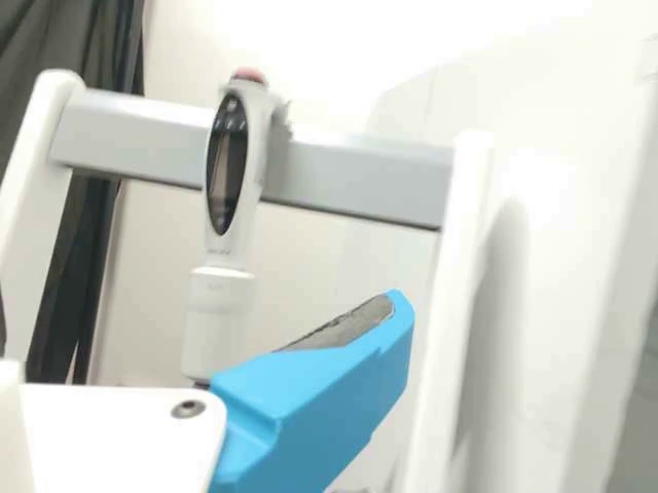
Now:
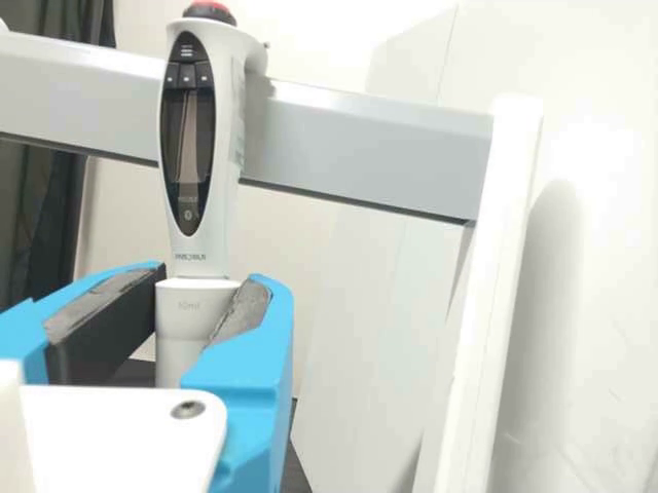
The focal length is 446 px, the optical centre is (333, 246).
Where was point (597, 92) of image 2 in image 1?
[537, 131]
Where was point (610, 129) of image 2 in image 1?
[545, 158]
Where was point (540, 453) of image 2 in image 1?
[503, 416]
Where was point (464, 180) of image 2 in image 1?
[434, 197]
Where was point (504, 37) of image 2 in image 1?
[471, 90]
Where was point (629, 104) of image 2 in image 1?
[558, 139]
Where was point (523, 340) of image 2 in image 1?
[490, 327]
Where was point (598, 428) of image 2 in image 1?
[544, 388]
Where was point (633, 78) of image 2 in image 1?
[560, 120]
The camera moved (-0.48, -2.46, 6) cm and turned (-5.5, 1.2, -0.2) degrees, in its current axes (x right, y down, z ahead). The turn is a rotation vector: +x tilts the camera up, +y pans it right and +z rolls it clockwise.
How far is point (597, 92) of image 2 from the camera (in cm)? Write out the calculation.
In image 1: (537, 131)
Lens distortion: small
With the camera's turn undone = (537, 131) rotated by (5.5, -1.2, 0.2) degrees = (532, 86)
Disparity in x = 532 - 597 = -65 px
Pixels from centre = 532 - 333 = 199 px
Depth = (focal length * move right - pixels from centre * move ahead) / disparity = (446 * (-0.48) - 199 * 6) / (-65) = (-214.08 - 1194) / (-65) = -1408.08 / (-65) = 21.7 cm
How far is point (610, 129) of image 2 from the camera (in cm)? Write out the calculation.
In image 1: (545, 158)
Lens distortion: small
With the camera's turn undone = (545, 158) rotated by (5.5, -1.2, 0.2) degrees = (539, 114)
Disparity in x = 539 - 610 = -71 px
Pixels from centre = 539 - 333 = 206 px
Depth = (focal length * move right - pixels from centre * move ahead) / disparity = (446 * (-0.48) - 206 * 6) / (-71) = (-214.08 - 1236) / (-71) = -1450.08 / (-71) = 20.4 cm
